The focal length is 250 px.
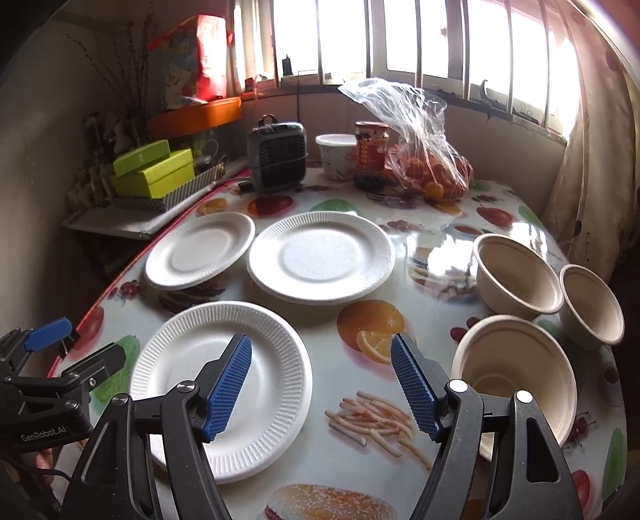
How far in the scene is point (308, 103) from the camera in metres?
0.608

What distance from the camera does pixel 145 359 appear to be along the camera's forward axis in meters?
0.187

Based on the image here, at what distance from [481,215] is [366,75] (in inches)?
19.51

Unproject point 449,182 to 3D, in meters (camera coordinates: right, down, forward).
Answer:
(0.249, -0.172, 0.403)

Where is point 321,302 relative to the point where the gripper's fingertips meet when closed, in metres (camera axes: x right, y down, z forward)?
(0.001, -0.008, 0.102)

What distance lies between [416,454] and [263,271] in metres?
0.235

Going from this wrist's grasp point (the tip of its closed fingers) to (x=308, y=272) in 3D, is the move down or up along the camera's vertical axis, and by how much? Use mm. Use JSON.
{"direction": "up", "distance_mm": 36}

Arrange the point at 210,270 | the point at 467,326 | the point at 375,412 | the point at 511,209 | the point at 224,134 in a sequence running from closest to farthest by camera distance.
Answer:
the point at 375,412, the point at 467,326, the point at 210,270, the point at 511,209, the point at 224,134

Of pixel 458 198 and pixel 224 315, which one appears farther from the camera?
pixel 458 198

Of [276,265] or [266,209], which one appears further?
[266,209]

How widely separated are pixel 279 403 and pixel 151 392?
0.126m

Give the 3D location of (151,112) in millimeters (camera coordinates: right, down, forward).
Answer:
(-608, -577, 595)

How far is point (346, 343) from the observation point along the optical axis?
0.214 metres

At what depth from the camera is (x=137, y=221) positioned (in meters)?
0.452

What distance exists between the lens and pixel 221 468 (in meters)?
0.121

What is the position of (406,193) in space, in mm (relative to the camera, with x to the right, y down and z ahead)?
(173, -156, 451)

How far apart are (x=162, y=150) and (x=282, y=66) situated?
45.1 centimetres

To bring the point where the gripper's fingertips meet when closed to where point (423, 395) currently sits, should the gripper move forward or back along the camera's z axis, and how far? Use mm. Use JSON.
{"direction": "back", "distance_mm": 57}

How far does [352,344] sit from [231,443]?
134 millimetres

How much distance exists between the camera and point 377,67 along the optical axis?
1.767 feet

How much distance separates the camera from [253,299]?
0.259 m

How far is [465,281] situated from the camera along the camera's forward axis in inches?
10.39

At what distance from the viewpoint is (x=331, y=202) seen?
1.382ft

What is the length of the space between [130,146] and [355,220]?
3.068 ft

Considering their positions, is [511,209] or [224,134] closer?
[511,209]

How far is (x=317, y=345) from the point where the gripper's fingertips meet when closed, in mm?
90

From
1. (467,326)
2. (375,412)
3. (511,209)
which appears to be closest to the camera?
(375,412)
